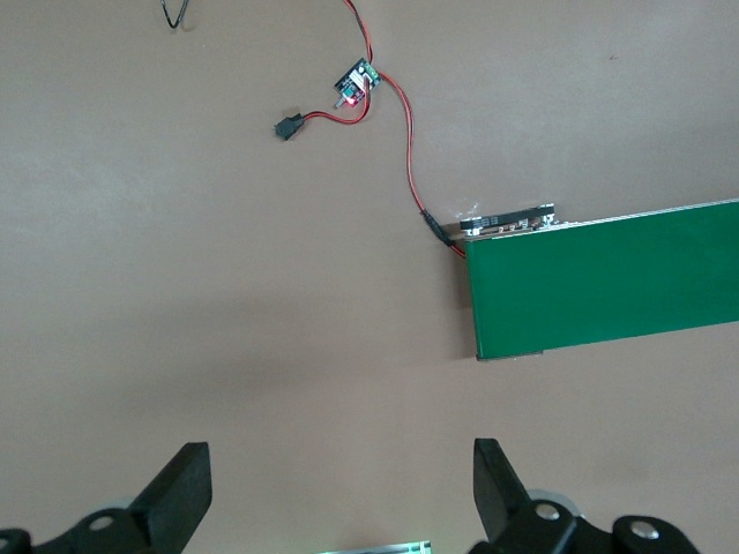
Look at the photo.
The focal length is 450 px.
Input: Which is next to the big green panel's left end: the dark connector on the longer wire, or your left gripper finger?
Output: The dark connector
Input: Camera-to-table at [341, 486] range in meters? Number only.
Output: 0.671
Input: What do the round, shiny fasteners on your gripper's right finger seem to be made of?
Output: Metal
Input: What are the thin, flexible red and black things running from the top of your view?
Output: Electrical wires
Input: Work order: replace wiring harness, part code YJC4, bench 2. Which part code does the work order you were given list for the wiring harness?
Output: The work order lists part code YJC4.
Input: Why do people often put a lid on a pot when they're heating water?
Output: A lid keeps heat and steam in, so the water boils sooner.
Input: Estimate the true distance between the point at [174, 51] and the point at [99, 142]. In meters, please. Number only.
Output: 0.154
